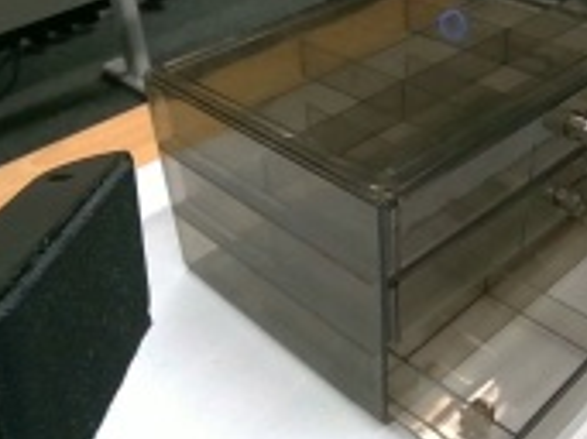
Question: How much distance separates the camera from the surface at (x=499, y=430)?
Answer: 9.2 inches

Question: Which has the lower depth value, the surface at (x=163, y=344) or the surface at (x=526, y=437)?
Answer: the surface at (x=526, y=437)

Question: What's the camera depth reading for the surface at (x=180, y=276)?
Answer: 14.0 inches

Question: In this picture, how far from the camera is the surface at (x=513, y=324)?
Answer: 12.1 inches

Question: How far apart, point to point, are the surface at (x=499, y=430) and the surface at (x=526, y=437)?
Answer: 0.4 inches

